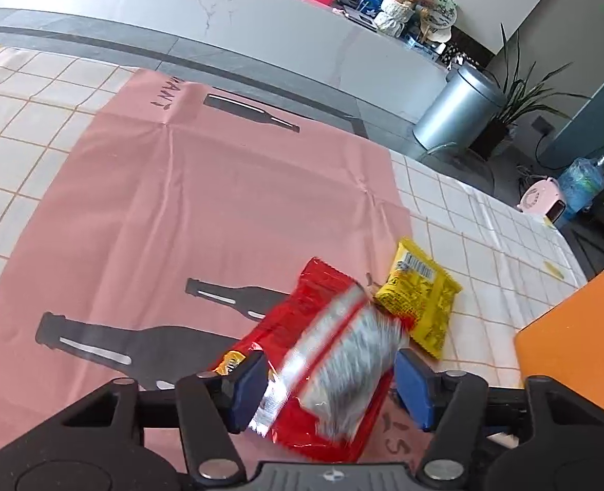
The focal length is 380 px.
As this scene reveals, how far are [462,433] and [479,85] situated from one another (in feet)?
5.34

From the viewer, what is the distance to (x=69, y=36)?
108.1 centimetres

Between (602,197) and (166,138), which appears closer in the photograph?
(166,138)

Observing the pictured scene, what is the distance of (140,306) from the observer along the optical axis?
204 mm

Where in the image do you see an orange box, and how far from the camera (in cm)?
[593,360], 23.2 cm

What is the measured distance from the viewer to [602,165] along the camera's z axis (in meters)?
1.91

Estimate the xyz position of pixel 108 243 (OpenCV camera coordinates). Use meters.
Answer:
(-0.121, -0.003, 0.220)

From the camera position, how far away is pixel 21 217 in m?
0.20

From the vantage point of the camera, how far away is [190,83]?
0.37 meters

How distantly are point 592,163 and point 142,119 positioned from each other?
2629 millimetres

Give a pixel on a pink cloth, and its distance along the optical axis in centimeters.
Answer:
[208,210], 27.1 centimeters

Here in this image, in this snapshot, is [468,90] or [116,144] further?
[468,90]

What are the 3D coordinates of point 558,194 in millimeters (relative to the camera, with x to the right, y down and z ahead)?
(1188, -259, 1510)

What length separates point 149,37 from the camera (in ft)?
4.16

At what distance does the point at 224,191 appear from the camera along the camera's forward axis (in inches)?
11.38

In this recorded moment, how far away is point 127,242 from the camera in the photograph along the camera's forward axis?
22.7cm

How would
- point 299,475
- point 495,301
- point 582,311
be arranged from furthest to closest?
1. point 495,301
2. point 582,311
3. point 299,475

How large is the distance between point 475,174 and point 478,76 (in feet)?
1.64

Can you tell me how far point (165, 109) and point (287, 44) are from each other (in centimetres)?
131.0

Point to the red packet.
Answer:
(325, 360)
